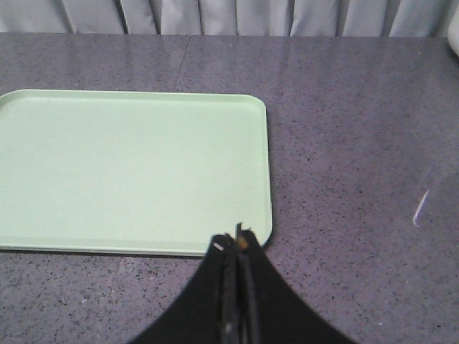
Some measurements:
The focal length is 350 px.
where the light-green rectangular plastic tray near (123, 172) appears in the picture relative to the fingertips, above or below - above
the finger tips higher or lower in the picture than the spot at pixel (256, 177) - lower
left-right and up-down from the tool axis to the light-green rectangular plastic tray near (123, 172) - left: 12 cm; down: 8 cm
